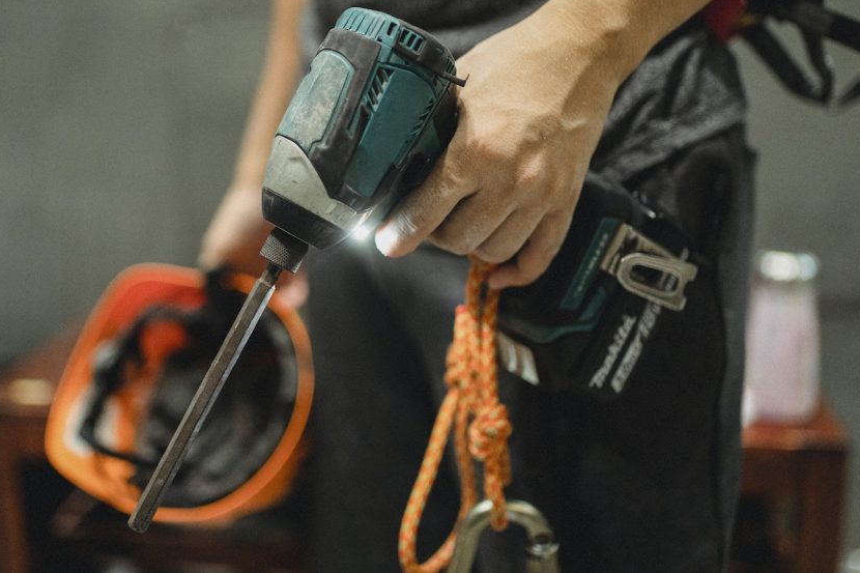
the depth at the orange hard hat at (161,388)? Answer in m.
0.904 m
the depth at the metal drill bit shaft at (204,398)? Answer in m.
0.437 m
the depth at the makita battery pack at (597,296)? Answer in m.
0.491 m
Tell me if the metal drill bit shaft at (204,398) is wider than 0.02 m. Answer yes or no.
No
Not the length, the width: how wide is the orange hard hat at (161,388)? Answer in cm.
21.4 cm
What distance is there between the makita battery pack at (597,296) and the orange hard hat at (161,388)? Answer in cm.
52.0 cm
